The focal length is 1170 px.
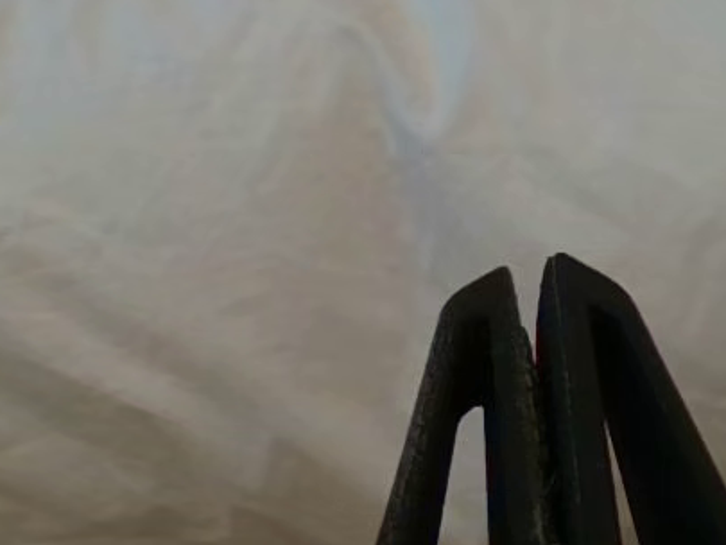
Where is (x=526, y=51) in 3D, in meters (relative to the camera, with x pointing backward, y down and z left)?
(-0.416, -0.077, -0.057)

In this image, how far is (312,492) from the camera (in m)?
0.43

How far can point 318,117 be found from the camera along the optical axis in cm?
42.2

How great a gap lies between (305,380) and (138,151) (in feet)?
0.33

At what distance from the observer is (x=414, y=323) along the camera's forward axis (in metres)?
0.41

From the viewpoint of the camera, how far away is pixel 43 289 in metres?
0.43

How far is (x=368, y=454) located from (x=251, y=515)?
0.06 metres

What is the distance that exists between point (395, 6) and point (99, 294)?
14.9 cm

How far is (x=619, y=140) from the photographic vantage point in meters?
0.39

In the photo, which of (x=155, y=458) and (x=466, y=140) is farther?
(x=155, y=458)

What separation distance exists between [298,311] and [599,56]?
0.14m

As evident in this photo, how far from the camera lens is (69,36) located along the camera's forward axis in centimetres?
45.0

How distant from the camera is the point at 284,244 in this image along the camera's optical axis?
1.374ft

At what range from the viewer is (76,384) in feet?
1.41

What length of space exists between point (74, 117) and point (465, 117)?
14.1cm

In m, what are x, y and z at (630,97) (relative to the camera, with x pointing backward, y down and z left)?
(-0.397, -0.058, -0.090)

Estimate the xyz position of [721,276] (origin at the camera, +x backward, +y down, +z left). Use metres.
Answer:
(-0.378, 0.002, -0.116)

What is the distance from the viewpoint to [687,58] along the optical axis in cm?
40.0

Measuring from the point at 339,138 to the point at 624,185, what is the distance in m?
0.10
